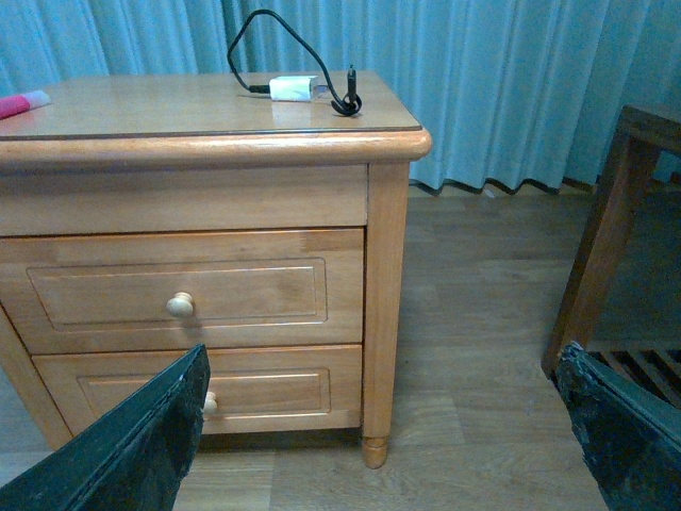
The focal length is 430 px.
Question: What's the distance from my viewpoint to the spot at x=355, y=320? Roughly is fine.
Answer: approx. 46 cm

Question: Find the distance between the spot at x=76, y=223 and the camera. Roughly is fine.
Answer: approx. 38 cm

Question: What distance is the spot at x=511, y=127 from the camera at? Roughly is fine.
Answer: approx. 138 cm

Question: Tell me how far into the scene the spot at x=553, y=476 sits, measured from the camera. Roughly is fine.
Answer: approx. 60 cm

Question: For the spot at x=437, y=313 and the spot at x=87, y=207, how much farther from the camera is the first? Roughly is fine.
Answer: approx. 54 cm

